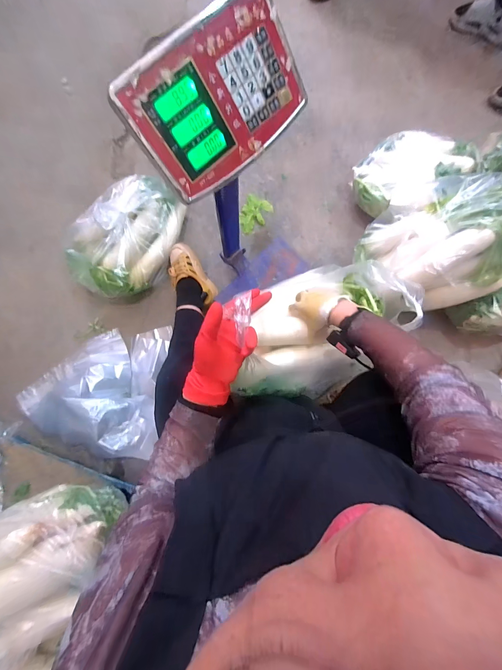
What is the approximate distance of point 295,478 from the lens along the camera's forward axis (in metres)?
0.290

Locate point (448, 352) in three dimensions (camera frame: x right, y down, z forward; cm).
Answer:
(67.4, 6.1, 93.3)

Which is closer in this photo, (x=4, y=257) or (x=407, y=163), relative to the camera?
(x=407, y=163)

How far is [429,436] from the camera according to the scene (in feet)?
1.023

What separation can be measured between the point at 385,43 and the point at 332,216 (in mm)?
750

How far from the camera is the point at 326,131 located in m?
1.027

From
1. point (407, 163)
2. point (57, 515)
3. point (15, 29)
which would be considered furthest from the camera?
point (15, 29)

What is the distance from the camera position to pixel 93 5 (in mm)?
1076

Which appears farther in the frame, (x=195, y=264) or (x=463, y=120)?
(x=463, y=120)

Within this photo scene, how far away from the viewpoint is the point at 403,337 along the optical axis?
0.458m

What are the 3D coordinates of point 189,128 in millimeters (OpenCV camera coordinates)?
(-78, -262, 348)

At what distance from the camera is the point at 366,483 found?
0.274 meters

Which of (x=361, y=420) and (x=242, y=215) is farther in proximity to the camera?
(x=242, y=215)

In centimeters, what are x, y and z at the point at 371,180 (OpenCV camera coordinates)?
(38.0, -48.7, 86.5)

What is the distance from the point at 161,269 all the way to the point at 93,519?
2.317 feet

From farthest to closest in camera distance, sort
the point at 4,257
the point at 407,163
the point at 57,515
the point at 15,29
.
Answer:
the point at 15,29 > the point at 4,257 > the point at 407,163 > the point at 57,515

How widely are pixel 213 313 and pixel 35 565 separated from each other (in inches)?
23.45

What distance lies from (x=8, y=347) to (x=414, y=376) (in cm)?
115.6

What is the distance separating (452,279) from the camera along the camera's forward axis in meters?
0.694

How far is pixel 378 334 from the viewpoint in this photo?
483mm

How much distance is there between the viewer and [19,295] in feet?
3.098

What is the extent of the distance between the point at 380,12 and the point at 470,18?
13.13 inches

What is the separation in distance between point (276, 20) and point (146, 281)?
2.299 ft
